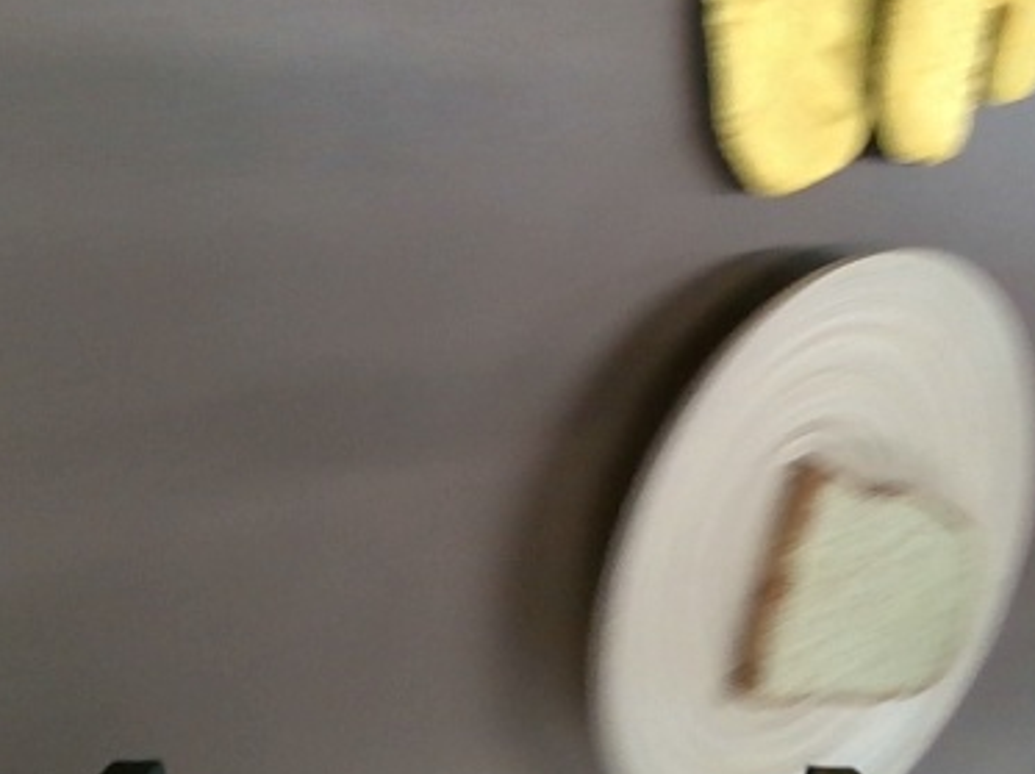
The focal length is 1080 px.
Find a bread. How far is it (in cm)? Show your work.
Location: (867, 589)
Opposite edges: (837, 696), (894, 488)
Size in the image = √((894 − 837)² + (696 − 488)²) = 216 px
Real size ≈ 10.9 cm
Depth = focal length × real size ÷ size in the image = 1080 × 10.9 ÷ 216 = 54.5 cm
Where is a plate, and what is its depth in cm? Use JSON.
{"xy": [886, 367], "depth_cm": 49.4}
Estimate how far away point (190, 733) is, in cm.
36.5
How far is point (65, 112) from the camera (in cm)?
29.4
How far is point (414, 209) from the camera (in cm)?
36.6
